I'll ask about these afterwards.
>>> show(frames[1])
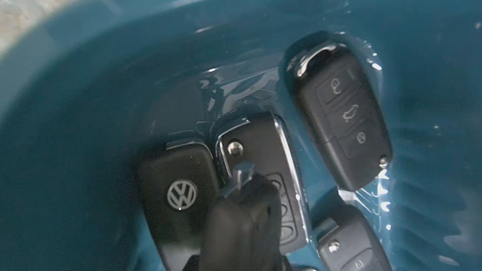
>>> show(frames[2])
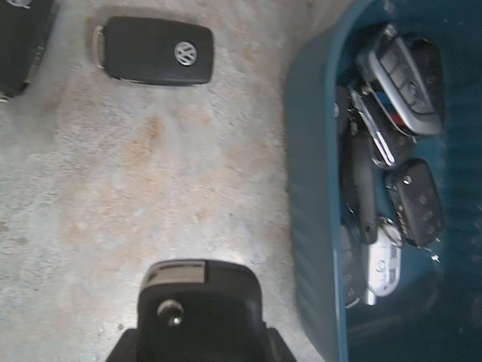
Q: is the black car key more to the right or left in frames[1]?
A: right
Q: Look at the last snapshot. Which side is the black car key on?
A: left
